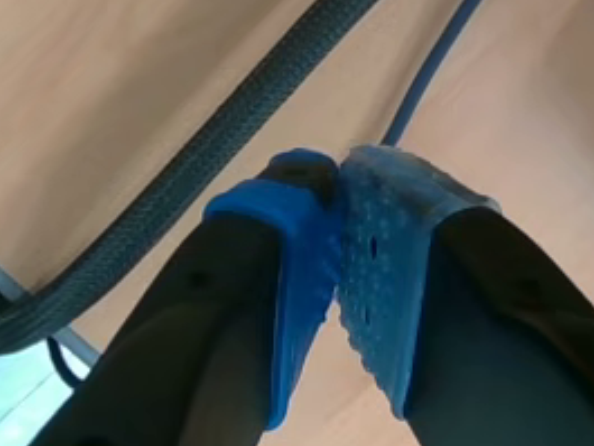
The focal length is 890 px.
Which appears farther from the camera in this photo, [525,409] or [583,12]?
[583,12]

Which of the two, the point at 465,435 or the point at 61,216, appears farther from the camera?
the point at 61,216

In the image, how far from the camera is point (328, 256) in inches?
4.96

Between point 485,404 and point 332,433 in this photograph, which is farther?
point 332,433

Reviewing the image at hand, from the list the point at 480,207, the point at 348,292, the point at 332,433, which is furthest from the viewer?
the point at 332,433

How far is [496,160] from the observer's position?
0.337 m

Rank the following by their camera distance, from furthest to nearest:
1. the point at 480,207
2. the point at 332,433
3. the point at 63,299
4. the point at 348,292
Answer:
the point at 332,433 → the point at 63,299 → the point at 348,292 → the point at 480,207

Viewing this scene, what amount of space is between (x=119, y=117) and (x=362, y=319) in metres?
0.187

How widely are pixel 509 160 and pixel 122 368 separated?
279 millimetres

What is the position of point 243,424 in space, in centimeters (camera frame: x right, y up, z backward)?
(-0.6, -2.2, -9.9)

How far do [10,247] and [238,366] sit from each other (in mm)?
228

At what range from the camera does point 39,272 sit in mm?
307

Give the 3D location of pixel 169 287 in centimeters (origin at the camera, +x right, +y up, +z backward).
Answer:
(-1.4, -0.7, -9.4)

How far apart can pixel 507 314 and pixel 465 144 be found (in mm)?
249

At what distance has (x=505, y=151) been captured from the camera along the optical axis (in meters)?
0.336

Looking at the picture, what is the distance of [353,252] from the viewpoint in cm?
12.7

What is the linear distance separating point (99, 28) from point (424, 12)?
0.113 metres

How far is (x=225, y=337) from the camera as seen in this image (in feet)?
0.283

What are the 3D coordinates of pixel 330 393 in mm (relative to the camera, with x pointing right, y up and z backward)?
(13, -67, -356)

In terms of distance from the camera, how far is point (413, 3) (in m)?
0.306

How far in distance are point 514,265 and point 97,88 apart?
21.7 cm

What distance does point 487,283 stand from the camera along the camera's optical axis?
9.4cm

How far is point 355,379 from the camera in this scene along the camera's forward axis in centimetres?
35.7
